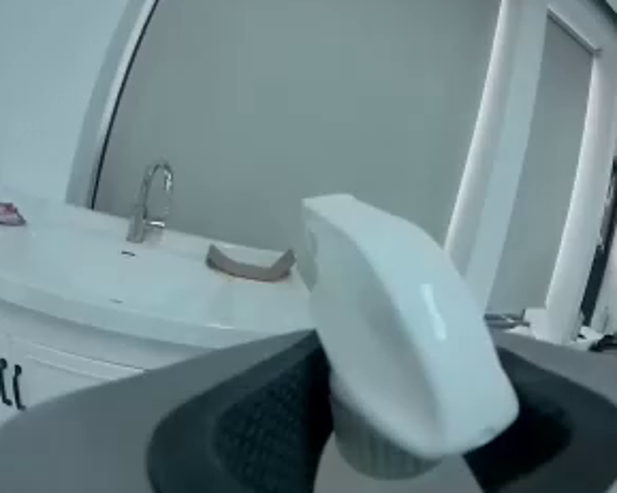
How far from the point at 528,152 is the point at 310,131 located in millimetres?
1315

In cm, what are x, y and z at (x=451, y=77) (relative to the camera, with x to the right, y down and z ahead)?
(68.1, -82.6, 132.4)

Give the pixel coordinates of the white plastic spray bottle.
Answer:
(396,372)

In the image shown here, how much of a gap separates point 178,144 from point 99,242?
45.6 cm

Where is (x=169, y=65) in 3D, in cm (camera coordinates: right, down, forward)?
(-54.6, -63.8, 107.6)

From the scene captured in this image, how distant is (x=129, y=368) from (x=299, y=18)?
4.211ft

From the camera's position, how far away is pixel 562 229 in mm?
1778

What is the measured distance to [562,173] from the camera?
1.658m

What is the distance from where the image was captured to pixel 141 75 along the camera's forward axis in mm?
1066

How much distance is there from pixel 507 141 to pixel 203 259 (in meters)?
1.409

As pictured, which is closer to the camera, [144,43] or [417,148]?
[144,43]

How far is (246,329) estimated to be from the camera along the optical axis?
713 mm

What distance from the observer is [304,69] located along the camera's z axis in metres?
1.180

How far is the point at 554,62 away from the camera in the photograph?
4.686 ft

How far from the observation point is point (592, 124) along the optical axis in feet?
5.183

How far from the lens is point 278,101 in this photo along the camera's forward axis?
1199mm

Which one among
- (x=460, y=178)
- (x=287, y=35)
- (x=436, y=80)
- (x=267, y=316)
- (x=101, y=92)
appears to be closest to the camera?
(x=267, y=316)

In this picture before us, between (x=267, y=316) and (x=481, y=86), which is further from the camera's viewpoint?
(x=481, y=86)
